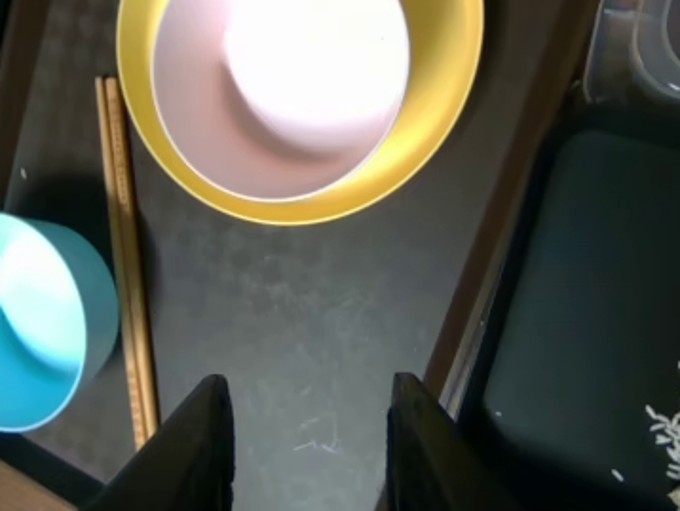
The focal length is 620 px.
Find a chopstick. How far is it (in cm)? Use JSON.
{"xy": [111, 111], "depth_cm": 34.7}
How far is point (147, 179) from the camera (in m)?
0.347
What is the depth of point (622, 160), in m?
0.268
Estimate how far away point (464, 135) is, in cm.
28.9
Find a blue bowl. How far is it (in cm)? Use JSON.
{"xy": [14, 287], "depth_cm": 37.7}
